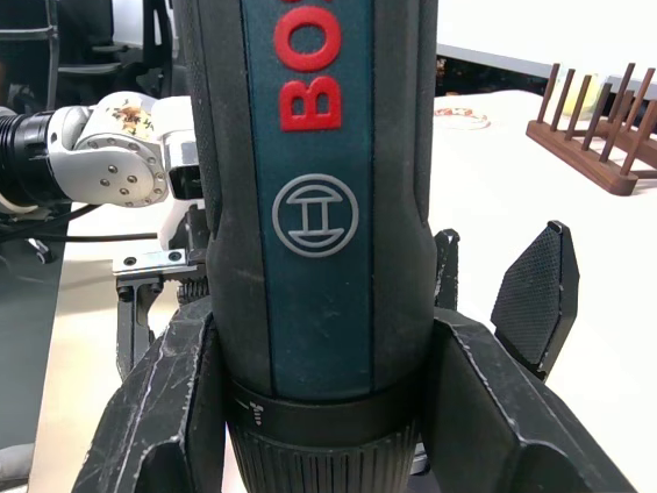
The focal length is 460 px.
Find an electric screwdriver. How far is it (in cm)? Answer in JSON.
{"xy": [312, 77], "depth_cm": 6.0}
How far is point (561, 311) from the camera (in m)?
0.143
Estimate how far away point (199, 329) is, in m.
0.076
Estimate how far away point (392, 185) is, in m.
0.064
